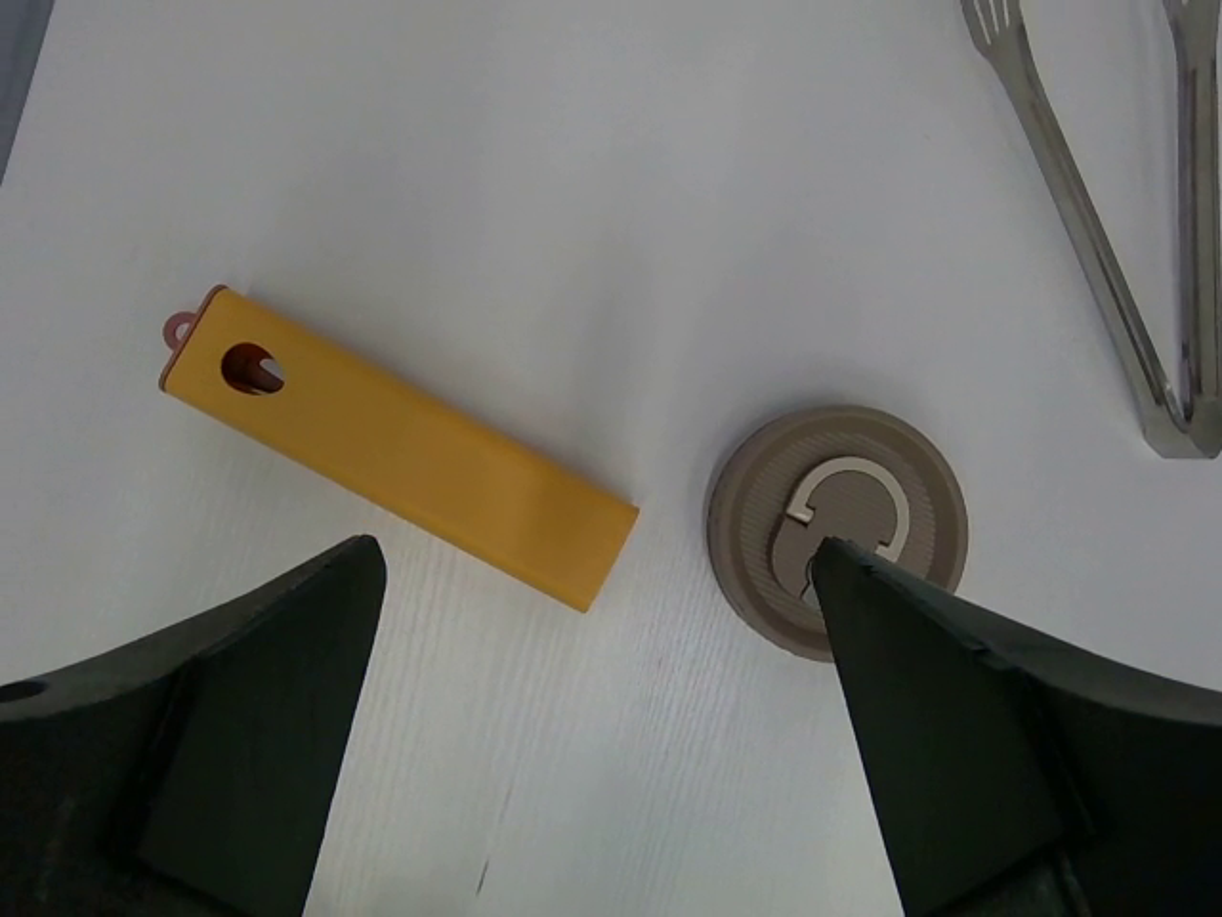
1. After rotating the image 360 degrees, is the brown-grey lid at column 778, row 457 on the left or right of the orange block at column 319, row 405?
right
2. A tight bounding box around the orange block at column 319, row 405 must grow to also include the brown-grey lid at column 778, row 457. Which side edge has to be pushed outward, the left or right one?
right
